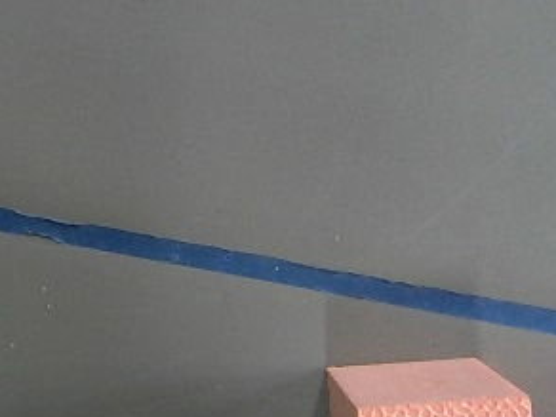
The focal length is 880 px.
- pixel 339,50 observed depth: 362mm
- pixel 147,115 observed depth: 356mm
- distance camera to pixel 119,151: 356mm
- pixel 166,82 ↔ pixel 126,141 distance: 29mm
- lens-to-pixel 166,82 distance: 356mm
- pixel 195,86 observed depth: 357mm
